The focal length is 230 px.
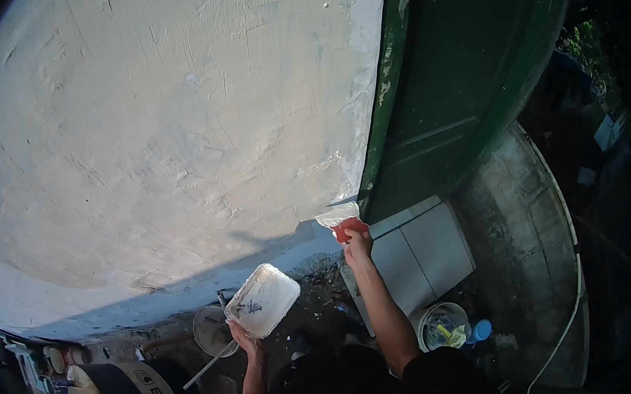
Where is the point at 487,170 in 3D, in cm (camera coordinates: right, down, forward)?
(106.7, -17.0, 113.7)

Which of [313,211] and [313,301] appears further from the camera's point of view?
[313,301]

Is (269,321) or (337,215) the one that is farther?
(337,215)

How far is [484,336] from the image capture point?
995mm

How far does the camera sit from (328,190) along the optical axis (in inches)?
23.69

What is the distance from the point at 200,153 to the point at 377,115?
35.0 cm

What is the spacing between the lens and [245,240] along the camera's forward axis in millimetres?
642

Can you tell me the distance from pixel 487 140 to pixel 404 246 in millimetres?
912

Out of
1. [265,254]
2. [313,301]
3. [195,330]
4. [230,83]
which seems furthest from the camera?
[313,301]

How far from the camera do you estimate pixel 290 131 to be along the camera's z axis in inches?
14.49

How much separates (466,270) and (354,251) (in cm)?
140.8

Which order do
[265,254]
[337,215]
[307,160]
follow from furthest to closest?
[265,254], [337,215], [307,160]

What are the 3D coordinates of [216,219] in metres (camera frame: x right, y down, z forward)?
(-0.221, 0.051, 0.481)

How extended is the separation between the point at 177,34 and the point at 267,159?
0.265 m

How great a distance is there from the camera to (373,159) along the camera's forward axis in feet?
1.960

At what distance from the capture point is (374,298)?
443mm

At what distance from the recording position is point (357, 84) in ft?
1.110

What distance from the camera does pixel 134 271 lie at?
49.8 centimetres

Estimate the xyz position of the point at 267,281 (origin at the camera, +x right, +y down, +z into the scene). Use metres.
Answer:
(-0.118, 0.209, 0.541)

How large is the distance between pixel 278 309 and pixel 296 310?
1.024m

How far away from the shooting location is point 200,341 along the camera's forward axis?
1030mm

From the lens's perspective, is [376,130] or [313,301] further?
[313,301]

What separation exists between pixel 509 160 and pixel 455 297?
3.319ft
